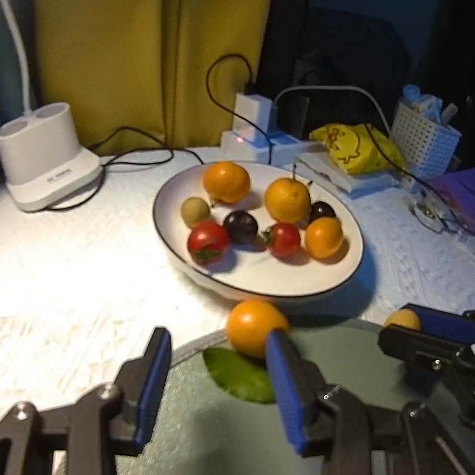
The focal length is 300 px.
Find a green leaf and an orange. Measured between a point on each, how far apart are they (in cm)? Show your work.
Green leaf: pixel (238, 374), depth ≈ 16.1 cm
Orange: pixel (252, 321), depth ≈ 15.9 cm
Gap in the image plane ≈ 3.3 cm
Depth gap = 16.1 - 15.9 = 0.2 cm
Straight-line distance = sqrt(gap in the image plane^2 + depth gap^2) = sqrt(3.3^2 + 0.2^2) = 3.3 cm
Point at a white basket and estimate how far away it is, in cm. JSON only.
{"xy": [425, 142], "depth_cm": 35.0}
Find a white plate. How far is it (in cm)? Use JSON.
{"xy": [244, 273], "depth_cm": 21.9}
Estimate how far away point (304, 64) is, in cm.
40.2
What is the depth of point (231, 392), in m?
0.156
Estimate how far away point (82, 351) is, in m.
0.162
